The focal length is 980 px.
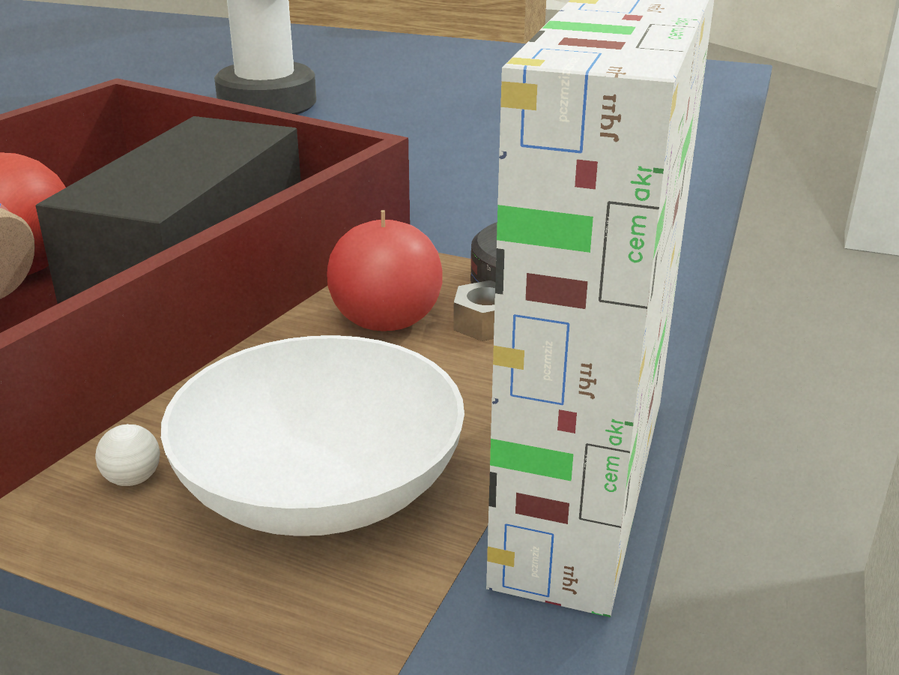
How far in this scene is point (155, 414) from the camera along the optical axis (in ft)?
1.781

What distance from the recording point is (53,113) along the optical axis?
2.588 feet

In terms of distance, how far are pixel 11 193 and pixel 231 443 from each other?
0.853ft

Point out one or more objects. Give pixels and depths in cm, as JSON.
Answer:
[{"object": "box", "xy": [586, 284], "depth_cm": 34.2}]

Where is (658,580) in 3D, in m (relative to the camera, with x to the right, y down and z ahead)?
(0.313, 0.365, 1.474)

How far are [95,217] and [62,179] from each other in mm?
250

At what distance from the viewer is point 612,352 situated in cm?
35.2

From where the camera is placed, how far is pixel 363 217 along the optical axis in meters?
0.694

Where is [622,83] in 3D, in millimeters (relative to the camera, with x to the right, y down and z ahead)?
(54, -79, 305)

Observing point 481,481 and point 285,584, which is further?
point 481,481

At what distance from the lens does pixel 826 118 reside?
340.6cm

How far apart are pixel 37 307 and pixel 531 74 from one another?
17.62 inches

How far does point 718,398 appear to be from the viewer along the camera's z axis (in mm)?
1898

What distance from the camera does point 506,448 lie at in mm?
387

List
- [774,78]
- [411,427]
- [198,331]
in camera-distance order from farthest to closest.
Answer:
[774,78] > [198,331] > [411,427]

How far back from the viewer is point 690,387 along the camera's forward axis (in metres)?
0.570

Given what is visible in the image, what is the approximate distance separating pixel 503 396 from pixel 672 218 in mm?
101

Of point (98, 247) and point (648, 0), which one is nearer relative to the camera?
point (648, 0)
